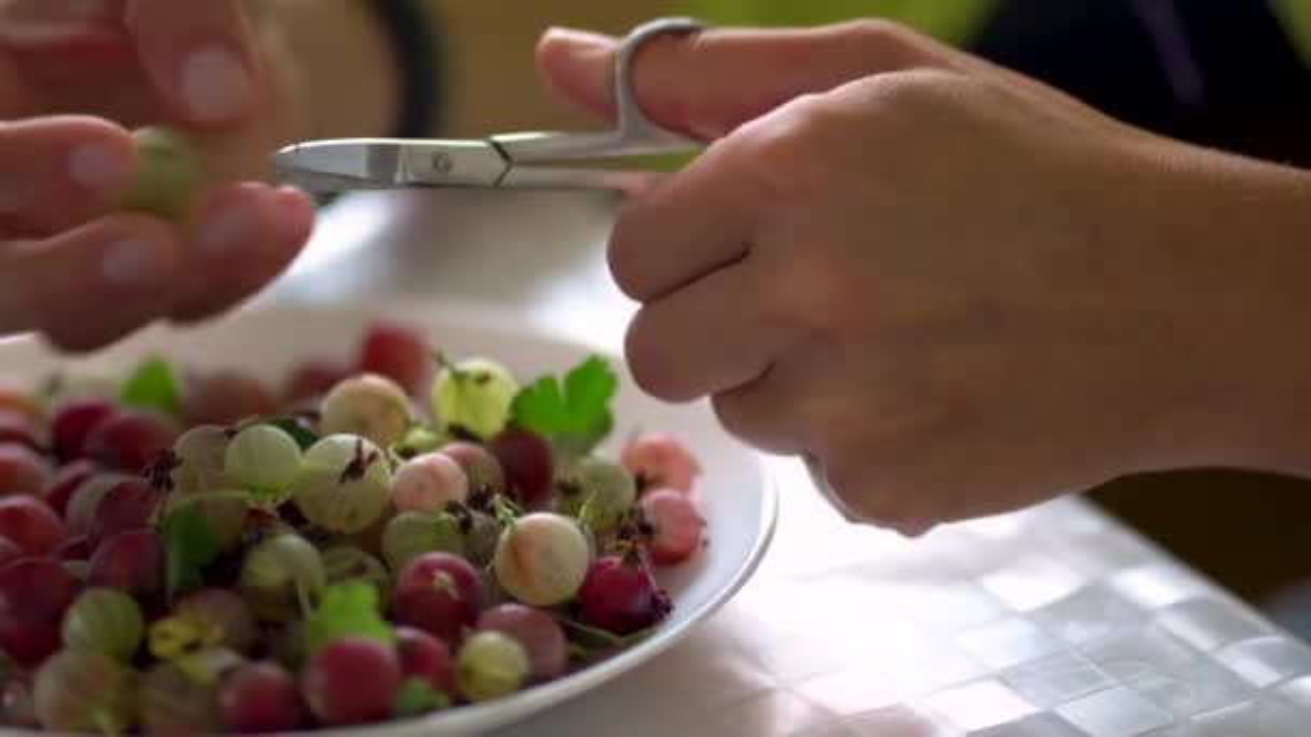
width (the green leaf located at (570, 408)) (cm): 1.9
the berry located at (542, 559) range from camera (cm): 38.1
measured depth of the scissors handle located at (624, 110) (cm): 43.1
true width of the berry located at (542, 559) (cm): 1.5
